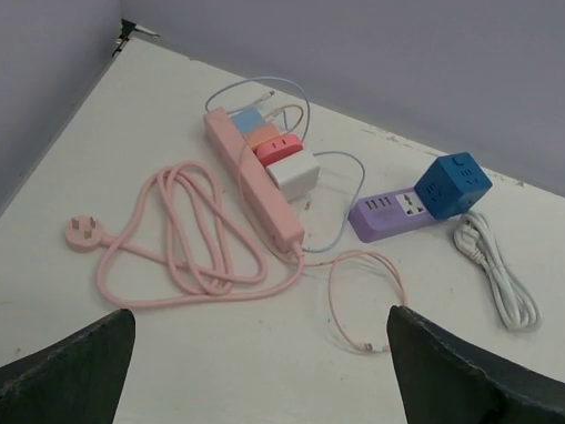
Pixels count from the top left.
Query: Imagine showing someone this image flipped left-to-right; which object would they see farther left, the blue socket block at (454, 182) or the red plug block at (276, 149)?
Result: the blue socket block
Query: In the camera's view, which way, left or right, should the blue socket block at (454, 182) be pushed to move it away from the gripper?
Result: right
